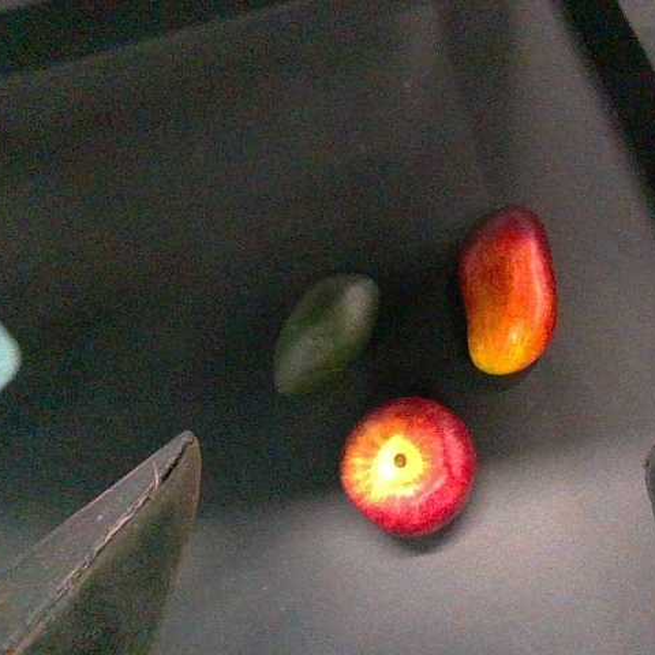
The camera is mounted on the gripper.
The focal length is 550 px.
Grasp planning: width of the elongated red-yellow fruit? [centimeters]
6 cm

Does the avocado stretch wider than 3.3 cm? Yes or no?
yes

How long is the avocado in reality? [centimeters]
10 cm

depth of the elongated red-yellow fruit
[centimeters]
35 cm

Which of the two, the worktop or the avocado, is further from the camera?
the worktop

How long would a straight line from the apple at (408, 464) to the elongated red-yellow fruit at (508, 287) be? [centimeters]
13 cm

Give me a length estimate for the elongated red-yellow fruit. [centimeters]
11 cm

